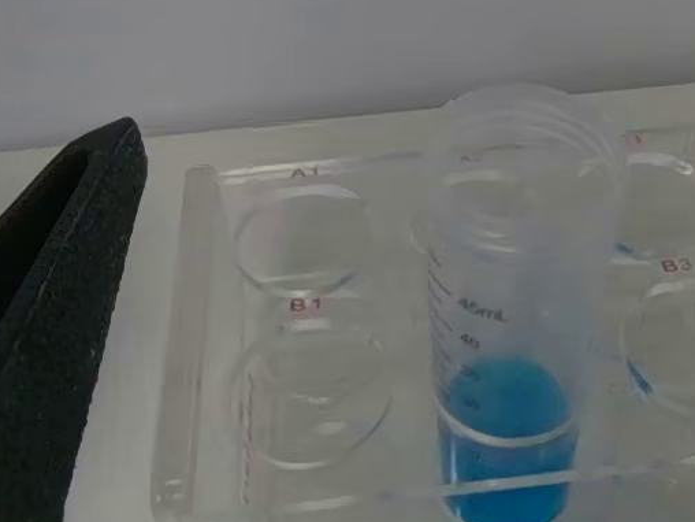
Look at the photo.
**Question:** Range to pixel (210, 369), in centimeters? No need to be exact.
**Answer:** 25

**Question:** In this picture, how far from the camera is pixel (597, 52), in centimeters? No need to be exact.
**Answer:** 31

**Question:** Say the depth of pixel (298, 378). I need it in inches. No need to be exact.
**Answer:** 9

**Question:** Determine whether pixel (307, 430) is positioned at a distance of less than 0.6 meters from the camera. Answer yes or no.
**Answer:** yes

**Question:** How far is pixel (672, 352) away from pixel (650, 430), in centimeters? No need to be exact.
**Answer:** 2

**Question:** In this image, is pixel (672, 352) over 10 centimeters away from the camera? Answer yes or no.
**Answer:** yes

